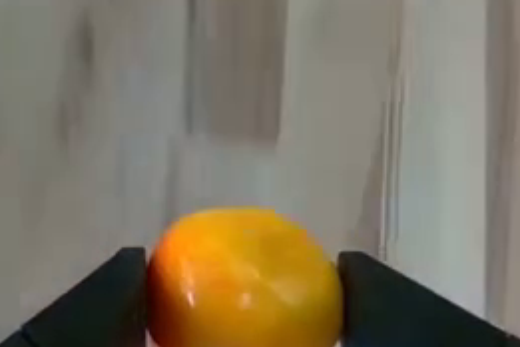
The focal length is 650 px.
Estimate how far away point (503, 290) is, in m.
0.26
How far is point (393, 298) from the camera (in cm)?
8.5
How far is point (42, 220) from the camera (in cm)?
24.1
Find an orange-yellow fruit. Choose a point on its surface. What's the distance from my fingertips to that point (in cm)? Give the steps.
Where the fingertips would meet: pixel (243, 292), depth: about 11.0 cm
Orange-yellow fruit: pixel (244, 304), depth: about 9.0 cm
Forward = object depth - fingertip depth = 9.0 - 11.0 = -2.0 cm
Right of the fingertips: about -0.2 cm
Down from the fingertips: about -0.2 cm
Straight-line distance = sqrt(forward^2 + right^2 + down^2) = sqrt((-2.0)^2 + (-0.2)^2 + (-0.2)^2) = 2.0 cm
